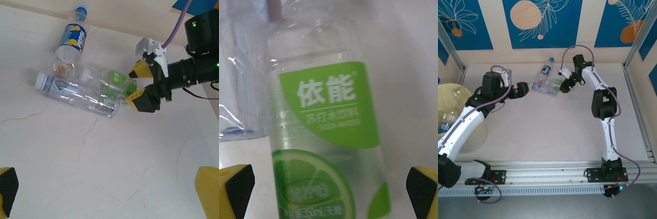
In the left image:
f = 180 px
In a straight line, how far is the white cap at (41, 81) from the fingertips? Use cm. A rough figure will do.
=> about 29 cm
